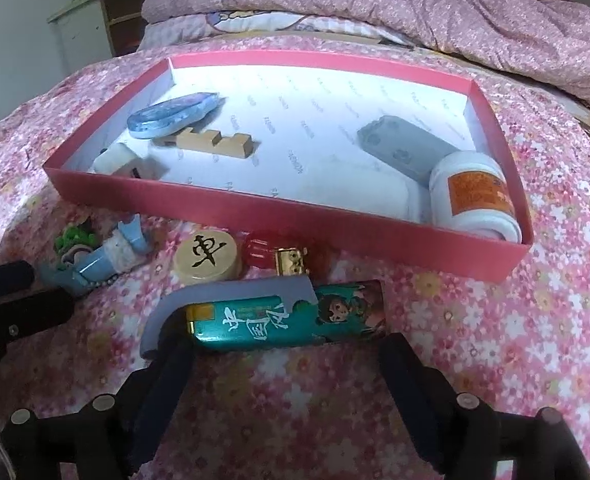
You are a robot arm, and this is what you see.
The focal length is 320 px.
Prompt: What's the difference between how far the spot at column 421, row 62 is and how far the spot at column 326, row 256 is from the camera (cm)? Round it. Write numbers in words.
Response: Twenty-five centimetres.

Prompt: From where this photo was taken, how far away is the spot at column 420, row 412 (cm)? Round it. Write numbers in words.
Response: Seven centimetres.

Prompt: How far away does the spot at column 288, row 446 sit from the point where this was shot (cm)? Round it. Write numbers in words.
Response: Ten centimetres.

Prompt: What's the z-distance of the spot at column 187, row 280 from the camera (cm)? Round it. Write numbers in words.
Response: Thirteen centimetres.

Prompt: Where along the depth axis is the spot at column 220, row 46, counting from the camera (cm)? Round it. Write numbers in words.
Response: Forty-three centimetres.

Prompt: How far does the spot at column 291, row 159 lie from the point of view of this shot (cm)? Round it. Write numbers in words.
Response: Nineteen centimetres.

